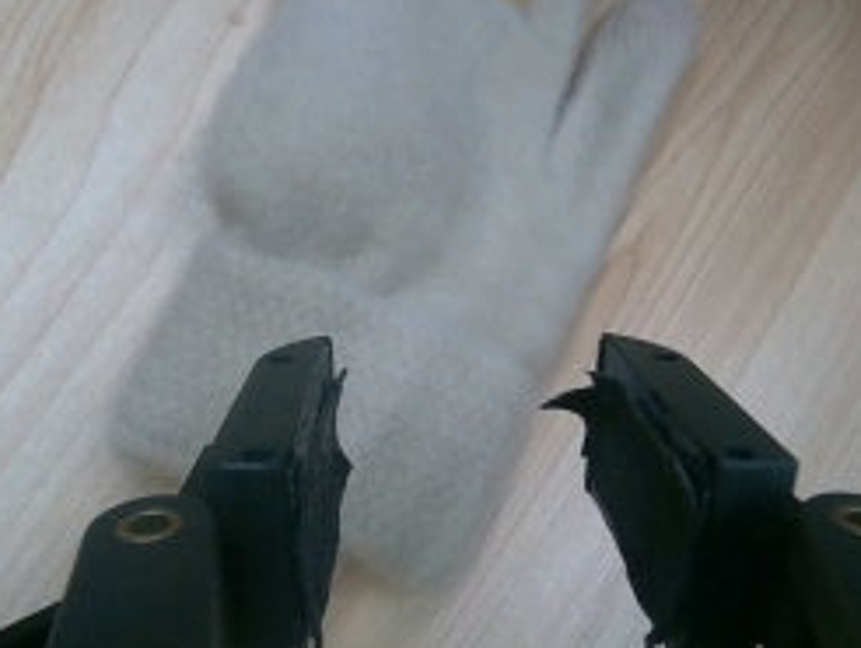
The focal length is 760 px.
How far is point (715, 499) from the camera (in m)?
0.077
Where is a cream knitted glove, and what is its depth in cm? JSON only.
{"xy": [435, 124], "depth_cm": 18.7}
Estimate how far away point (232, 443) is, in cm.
8.3
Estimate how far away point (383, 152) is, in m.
0.183
